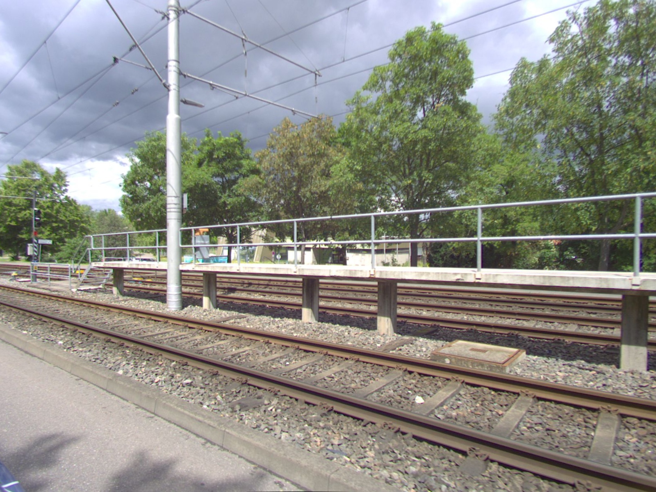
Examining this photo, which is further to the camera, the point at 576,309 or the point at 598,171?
the point at 598,171

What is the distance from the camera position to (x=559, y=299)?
34.5 feet

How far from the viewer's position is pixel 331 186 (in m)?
21.0

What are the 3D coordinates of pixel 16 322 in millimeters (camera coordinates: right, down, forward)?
(-6214, 1490, 7775)

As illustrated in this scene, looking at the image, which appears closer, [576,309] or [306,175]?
[576,309]

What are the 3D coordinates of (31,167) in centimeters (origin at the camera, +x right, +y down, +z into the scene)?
(-4461, -1151, 5875)

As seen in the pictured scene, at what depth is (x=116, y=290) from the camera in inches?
594

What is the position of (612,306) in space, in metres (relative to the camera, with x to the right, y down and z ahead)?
(5.79, 1.19, 8.78)

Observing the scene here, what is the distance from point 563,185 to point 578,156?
5.79 ft

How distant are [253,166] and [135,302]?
55.3 ft

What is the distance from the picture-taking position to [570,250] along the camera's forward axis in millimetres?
33076

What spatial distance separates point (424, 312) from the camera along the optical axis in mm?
9075

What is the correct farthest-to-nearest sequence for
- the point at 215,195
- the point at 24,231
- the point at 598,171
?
the point at 24,231 → the point at 215,195 → the point at 598,171

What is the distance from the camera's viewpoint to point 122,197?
2926 cm

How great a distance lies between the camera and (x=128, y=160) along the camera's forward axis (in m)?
30.0

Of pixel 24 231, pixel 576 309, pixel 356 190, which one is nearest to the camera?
pixel 576 309

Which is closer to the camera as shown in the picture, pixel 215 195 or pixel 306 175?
pixel 306 175

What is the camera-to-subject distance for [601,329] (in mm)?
7222

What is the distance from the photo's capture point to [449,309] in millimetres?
9128

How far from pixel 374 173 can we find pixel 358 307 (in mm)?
9774

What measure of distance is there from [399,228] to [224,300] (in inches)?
431

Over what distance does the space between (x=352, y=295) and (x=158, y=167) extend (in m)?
23.8

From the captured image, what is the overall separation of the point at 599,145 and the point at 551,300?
7897mm
